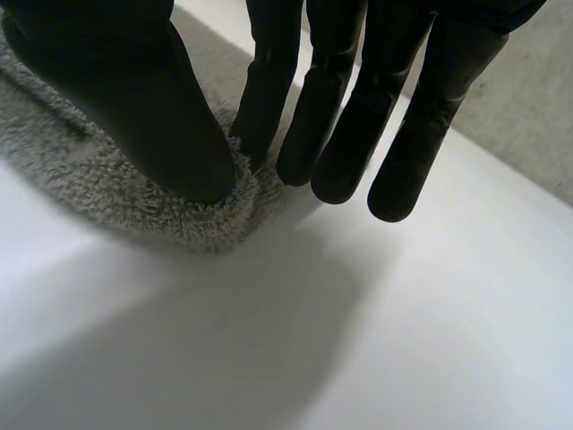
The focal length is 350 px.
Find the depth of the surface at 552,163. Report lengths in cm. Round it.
54 cm

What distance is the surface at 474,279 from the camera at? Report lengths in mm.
324 mm

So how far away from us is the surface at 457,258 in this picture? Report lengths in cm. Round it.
34 cm

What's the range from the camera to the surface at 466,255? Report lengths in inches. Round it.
14 in

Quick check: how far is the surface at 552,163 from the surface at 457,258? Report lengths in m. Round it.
0.34 m

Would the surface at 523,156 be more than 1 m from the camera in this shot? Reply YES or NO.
NO

